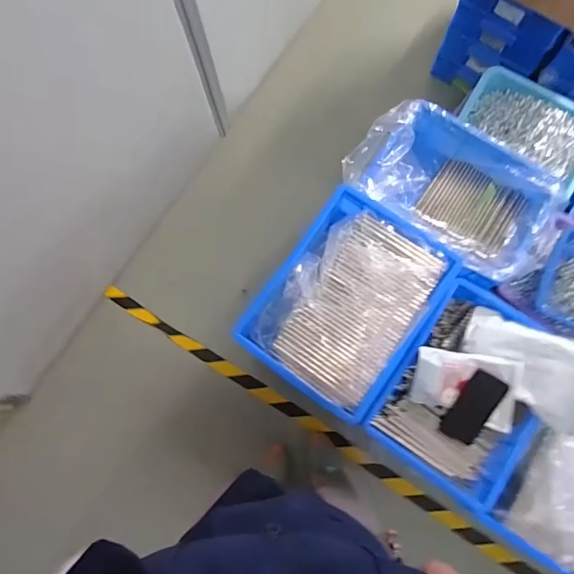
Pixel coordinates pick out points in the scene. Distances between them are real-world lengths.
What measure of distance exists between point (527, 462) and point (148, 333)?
44.13 inches

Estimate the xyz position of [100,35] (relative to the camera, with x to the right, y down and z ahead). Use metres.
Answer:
(-0.401, -0.542, 0.903)

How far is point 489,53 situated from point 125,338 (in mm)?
1473

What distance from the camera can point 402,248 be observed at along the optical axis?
0.879m

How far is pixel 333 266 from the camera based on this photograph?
2.847ft

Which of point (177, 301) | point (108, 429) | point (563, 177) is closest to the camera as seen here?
point (563, 177)

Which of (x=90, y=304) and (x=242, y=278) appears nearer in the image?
(x=90, y=304)

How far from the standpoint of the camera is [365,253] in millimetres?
875

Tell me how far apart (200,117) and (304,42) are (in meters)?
0.560

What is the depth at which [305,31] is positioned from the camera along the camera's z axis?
5.103ft

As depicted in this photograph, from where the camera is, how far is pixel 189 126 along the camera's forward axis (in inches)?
52.41

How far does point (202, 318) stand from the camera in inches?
62.35

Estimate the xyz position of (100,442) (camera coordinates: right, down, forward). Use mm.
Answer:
(-577, 481, 1282)

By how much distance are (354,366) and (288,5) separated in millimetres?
1319

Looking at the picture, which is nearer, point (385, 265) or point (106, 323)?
point (385, 265)

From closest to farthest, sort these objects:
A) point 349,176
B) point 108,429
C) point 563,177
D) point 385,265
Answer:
1. point 385,265
2. point 349,176
3. point 563,177
4. point 108,429

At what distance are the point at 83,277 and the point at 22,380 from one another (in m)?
0.350

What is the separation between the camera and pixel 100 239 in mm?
1321

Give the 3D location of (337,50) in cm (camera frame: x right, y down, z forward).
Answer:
(19.9, -92.6, 163.9)

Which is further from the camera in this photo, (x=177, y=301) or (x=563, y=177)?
(x=177, y=301)

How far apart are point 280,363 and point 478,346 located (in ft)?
1.404

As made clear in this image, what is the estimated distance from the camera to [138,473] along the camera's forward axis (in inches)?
51.07

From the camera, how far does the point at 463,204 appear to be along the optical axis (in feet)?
3.593
